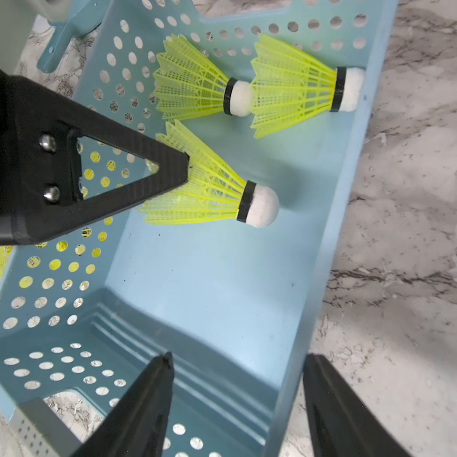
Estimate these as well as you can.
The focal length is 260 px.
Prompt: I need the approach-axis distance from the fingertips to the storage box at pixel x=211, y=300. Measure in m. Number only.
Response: 0.095

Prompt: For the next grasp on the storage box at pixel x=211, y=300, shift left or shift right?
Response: left

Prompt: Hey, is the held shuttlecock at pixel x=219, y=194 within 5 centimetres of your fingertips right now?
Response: no

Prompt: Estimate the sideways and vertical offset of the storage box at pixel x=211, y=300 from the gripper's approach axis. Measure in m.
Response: left by 0.017 and down by 0.051

